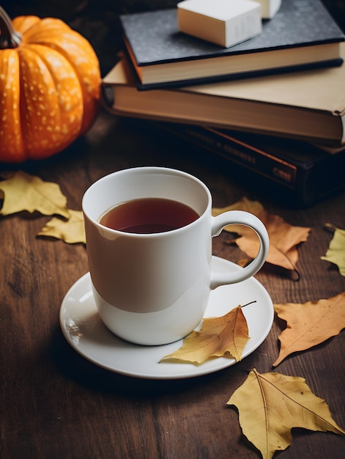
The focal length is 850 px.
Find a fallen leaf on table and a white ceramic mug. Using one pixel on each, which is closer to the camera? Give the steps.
Fallen leaf on table: pixel (275, 232), depth ~ 68.8 cm
White ceramic mug: pixel (157, 261), depth ~ 52.0 cm
Compare the depths: 52.0 < 68.8
Answer: white ceramic mug
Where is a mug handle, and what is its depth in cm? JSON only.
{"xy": [261, 251], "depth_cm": 55.1}
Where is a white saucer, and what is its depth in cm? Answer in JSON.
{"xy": [149, 356], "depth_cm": 54.6}
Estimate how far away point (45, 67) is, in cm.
73.8
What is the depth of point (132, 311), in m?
0.54
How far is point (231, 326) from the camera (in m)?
0.56
